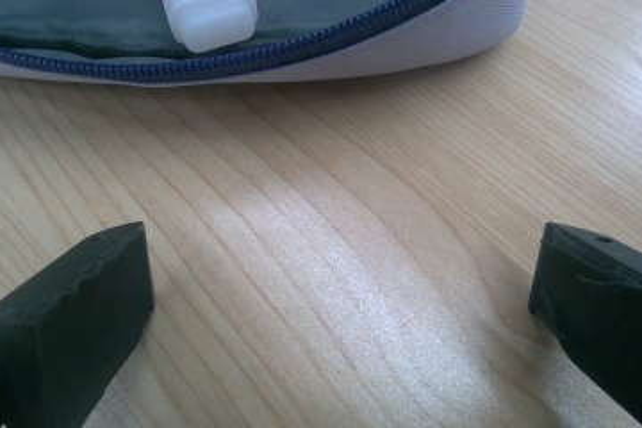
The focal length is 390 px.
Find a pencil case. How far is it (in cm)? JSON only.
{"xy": [68, 40], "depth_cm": 12.2}
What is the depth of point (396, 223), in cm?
10.5
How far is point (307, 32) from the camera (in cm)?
12.0
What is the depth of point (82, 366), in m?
0.06
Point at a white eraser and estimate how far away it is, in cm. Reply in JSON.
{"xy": [211, 22], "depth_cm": 10.4}
